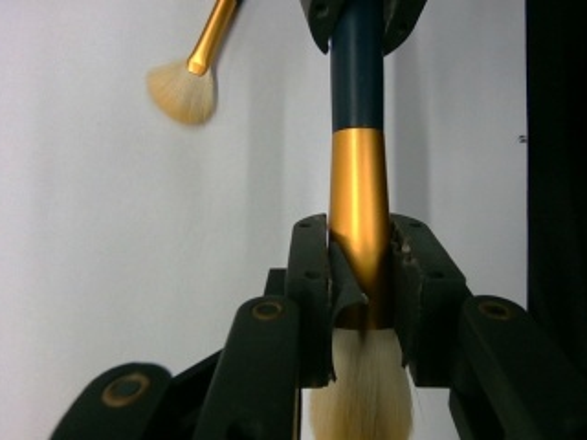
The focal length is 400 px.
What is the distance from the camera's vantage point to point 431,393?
0.158 m

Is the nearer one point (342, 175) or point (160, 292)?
point (342, 175)

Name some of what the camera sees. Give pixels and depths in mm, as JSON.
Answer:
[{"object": "makeup brush", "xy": [358, 193], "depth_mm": 93}]

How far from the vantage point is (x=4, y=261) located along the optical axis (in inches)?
7.44

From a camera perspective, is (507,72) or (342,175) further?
(507,72)

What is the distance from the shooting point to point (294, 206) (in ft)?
0.554

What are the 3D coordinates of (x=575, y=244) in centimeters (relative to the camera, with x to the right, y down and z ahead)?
(11.8, 1.0, 15.6)

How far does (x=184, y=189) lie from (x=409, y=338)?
12.6cm

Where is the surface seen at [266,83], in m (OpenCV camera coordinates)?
(-0.011, -0.058, 0.171)

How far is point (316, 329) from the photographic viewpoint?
76mm

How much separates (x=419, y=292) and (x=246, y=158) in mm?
114

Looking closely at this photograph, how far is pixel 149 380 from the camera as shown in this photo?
0.060 metres

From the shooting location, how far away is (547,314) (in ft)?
0.518

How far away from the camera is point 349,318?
0.089 metres

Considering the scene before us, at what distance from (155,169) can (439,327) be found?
5.62 inches

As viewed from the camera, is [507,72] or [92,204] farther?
[92,204]

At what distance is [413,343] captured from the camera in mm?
77

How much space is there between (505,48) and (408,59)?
0.130 ft
